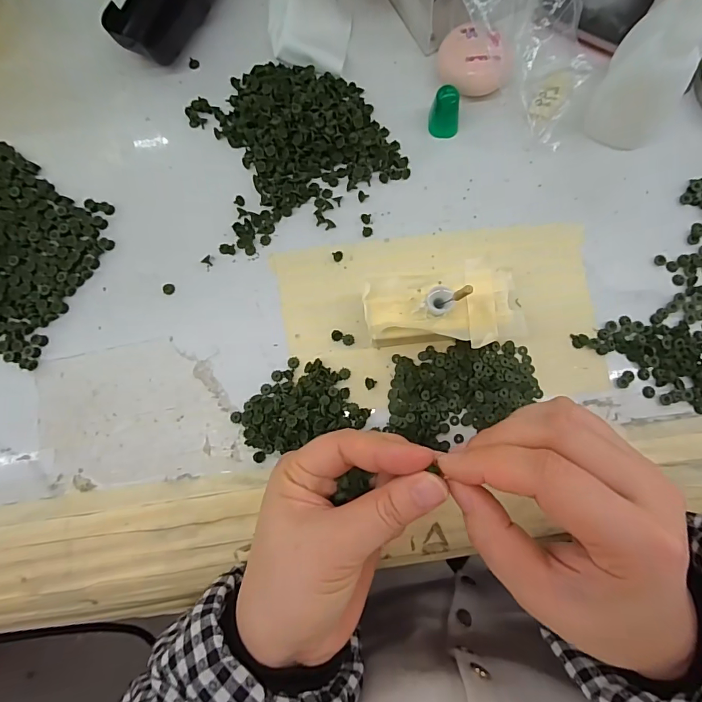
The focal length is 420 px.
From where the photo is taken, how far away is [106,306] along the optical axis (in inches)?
11.33

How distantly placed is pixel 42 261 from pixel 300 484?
232 millimetres

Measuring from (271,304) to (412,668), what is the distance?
223mm

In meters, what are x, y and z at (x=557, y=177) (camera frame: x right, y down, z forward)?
(0.139, -0.116, 0.265)

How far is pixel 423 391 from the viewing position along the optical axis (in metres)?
0.26

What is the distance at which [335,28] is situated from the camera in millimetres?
291

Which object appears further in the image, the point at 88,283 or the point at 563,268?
the point at 88,283

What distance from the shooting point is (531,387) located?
25.1cm

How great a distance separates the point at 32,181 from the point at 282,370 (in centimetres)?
21.9

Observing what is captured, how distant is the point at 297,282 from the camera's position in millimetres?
275

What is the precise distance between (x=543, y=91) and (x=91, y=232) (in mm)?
319

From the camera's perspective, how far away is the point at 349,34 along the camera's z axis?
292mm

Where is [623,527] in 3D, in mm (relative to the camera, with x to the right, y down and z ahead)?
(93, 60, 138)

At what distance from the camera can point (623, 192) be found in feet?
0.86

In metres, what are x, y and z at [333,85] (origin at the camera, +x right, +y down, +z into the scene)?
(-0.011, -0.182, 0.280)

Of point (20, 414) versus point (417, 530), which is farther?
point (20, 414)

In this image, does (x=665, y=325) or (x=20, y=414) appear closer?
(x=665, y=325)

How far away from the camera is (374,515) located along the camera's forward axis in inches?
7.19

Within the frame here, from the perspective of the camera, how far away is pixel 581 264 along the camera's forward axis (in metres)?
0.26

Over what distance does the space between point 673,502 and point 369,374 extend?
161 millimetres

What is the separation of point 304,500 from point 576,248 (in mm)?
224
